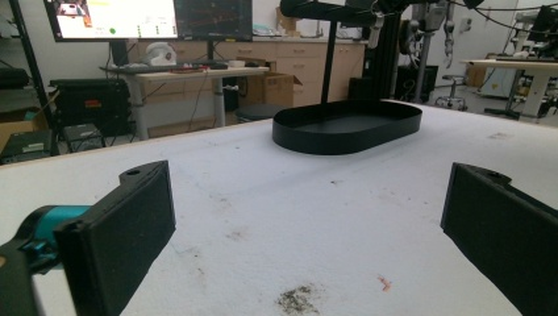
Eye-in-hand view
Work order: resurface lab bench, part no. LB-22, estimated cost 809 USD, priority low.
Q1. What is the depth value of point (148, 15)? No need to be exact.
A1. I'd say 151 centimetres.

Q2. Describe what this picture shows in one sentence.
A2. A gripper's two black jaws are held over a smudged white tabletop with a black oval tray on it, in a cluttered lab with monitors, desks and cabinets behind.

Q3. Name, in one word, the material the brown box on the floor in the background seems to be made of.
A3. Cardboard

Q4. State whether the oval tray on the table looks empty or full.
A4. It looks empty.

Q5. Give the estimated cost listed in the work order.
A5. The estimated cost is 809 USD.

